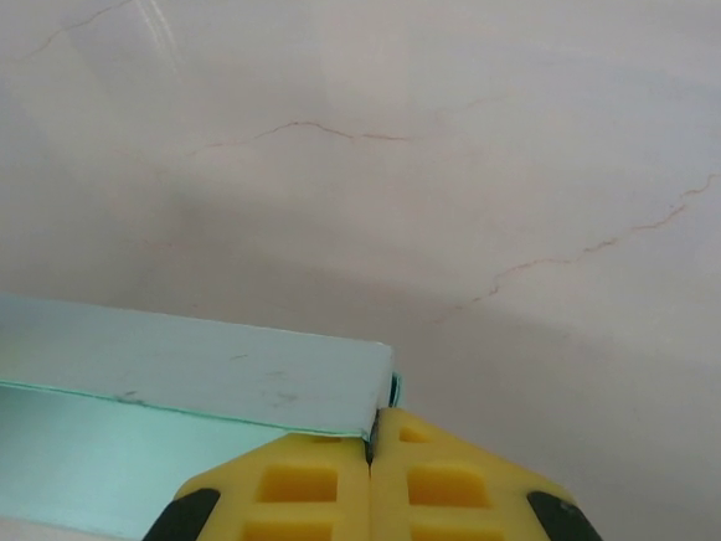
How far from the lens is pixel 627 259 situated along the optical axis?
0.231 m

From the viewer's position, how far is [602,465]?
0.187 metres

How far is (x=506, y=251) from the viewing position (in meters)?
0.239

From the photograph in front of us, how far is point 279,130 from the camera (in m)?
0.294

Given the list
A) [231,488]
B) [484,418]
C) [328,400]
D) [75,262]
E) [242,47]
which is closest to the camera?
[231,488]

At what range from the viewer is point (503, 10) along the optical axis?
1.111 ft

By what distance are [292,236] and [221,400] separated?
0.566 ft

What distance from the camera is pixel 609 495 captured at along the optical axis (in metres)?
0.181

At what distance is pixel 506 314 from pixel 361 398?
151mm

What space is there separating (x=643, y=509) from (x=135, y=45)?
0.407 metres

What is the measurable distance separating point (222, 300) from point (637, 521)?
19.4 centimetres

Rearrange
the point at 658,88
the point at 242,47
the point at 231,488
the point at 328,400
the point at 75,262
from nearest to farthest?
the point at 231,488
the point at 328,400
the point at 75,262
the point at 658,88
the point at 242,47

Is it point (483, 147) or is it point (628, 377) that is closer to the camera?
point (628, 377)

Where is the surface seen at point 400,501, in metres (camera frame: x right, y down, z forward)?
(0.005, 0.029, 0.062)

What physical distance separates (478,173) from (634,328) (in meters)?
0.110

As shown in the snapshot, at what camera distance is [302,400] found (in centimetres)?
8.5

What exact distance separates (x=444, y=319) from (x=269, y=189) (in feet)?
0.399

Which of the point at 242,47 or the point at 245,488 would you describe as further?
the point at 242,47

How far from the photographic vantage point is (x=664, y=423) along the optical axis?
0.193 meters

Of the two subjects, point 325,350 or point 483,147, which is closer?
point 325,350

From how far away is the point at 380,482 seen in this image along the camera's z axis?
66 mm

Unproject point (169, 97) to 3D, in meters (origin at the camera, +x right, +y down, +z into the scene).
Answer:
(-0.126, -0.114, 0.319)

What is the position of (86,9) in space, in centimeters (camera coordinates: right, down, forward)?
(-21.8, -20.7, 38.2)
